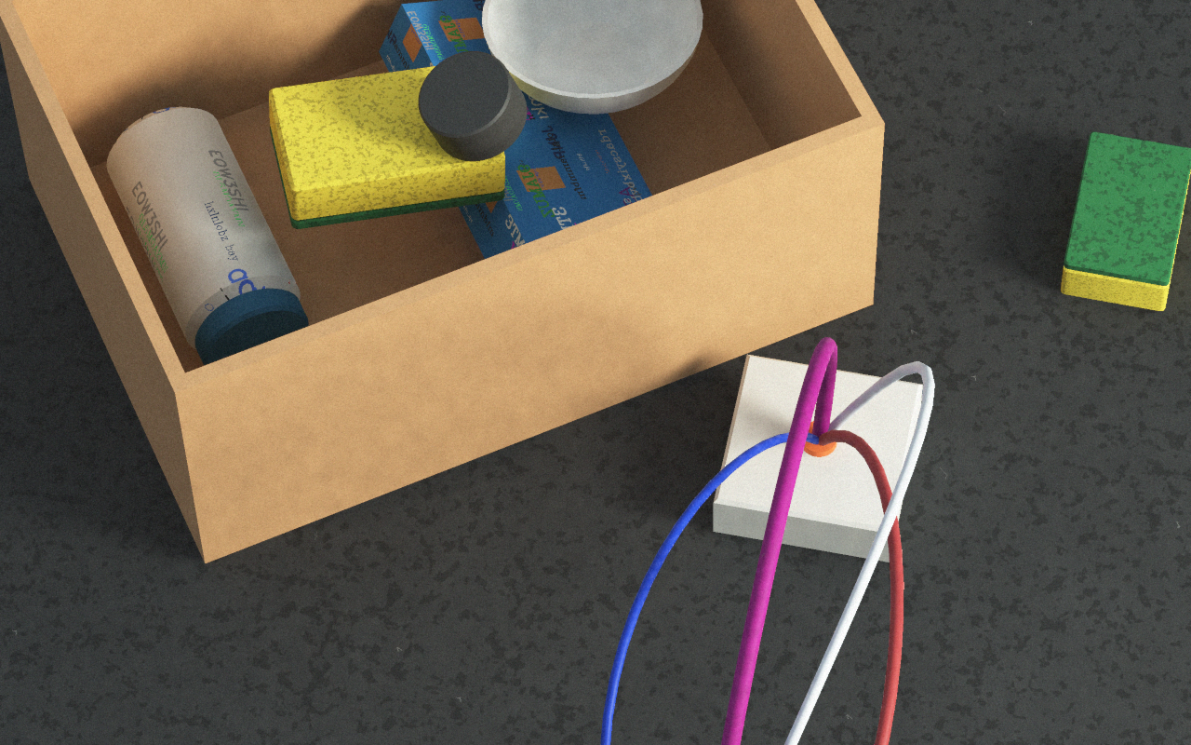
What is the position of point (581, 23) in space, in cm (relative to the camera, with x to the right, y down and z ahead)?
(-0.8, -18.7, 256.0)

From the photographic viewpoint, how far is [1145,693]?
239.8 centimetres

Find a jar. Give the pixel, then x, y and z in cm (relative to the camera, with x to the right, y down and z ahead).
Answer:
[204, 233], at (-20.3, -7.2, 247.0)

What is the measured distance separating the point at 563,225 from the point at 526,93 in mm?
78

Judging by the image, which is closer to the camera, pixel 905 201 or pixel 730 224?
pixel 730 224

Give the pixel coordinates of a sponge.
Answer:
(368, 153)

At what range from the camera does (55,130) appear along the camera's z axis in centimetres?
238.0

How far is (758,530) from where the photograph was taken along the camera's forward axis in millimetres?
2437

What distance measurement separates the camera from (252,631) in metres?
2.424

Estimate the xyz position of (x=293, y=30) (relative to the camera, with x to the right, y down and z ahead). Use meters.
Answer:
(-0.162, -0.183, 2.546)

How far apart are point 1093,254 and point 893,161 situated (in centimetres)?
13.3

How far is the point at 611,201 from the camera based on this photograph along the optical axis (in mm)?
2498

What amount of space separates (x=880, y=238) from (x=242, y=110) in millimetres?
354

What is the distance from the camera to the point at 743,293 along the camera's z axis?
96.59 inches

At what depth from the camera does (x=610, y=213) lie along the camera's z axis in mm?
2349

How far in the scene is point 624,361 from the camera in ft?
8.066

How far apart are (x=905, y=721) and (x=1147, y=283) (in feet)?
0.914

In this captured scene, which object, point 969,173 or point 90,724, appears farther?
point 969,173
